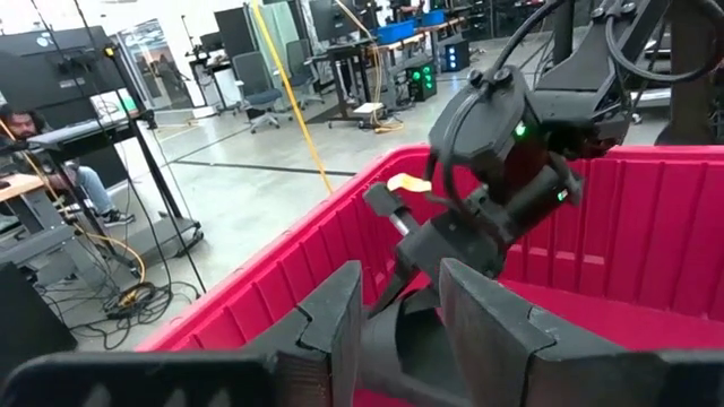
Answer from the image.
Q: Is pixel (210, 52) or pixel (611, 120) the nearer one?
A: pixel (611, 120)
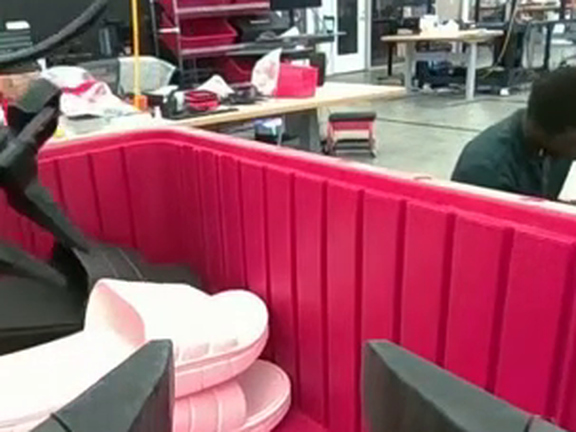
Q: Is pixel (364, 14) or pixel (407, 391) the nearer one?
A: pixel (407, 391)
